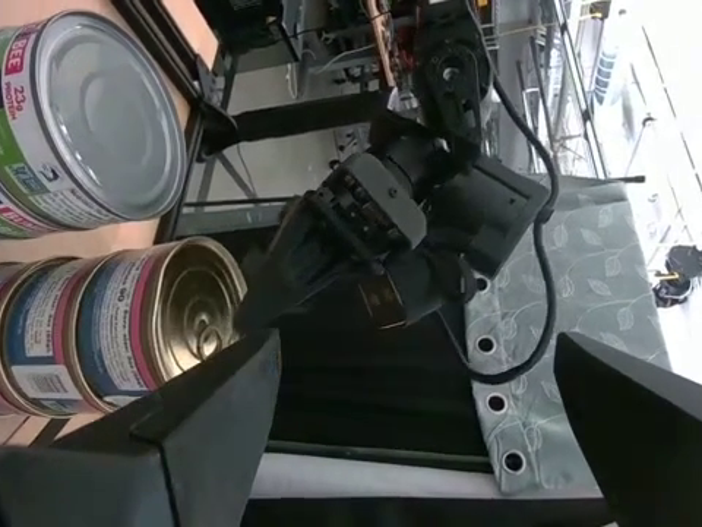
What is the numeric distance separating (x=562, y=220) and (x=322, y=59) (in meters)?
2.89

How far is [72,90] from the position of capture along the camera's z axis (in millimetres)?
179

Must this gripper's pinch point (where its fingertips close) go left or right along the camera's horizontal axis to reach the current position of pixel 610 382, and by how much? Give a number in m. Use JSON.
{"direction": "right", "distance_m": 0.030}

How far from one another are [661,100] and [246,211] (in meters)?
3.52

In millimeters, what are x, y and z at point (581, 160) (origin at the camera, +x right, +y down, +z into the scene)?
(2066, -924, 4114)

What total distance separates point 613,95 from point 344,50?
7.944ft

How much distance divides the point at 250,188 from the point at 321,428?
1726 millimetres

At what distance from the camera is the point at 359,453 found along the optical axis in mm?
1303

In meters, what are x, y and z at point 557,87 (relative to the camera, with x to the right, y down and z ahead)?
(1.957, -1.665, 4.350)

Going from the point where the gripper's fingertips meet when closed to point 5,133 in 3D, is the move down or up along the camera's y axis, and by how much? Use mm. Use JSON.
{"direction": "up", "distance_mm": 64}

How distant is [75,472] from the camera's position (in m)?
0.04

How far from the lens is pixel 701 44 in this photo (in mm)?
3153

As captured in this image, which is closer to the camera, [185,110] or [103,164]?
[103,164]

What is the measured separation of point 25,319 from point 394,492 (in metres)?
1.13

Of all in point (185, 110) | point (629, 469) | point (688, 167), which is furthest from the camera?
point (688, 167)

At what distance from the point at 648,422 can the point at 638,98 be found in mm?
4598

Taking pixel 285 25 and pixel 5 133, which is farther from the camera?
pixel 285 25

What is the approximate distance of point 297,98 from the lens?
3.47 meters

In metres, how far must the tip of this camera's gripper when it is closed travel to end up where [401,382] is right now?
1.27

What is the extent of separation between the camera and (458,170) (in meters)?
0.32

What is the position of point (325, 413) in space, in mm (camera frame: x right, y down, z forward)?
(-74, 444, 1400)

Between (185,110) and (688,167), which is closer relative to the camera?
(185,110)

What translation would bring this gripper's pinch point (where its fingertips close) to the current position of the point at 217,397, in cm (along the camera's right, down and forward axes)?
(-3.7, 0.1, -3.6)

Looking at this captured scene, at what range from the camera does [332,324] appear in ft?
4.91

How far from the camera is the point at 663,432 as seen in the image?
0.07 meters

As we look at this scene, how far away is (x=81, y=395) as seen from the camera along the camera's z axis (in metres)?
0.22

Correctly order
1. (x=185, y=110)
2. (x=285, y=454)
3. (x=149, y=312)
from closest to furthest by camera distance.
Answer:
(x=149, y=312) → (x=185, y=110) → (x=285, y=454)
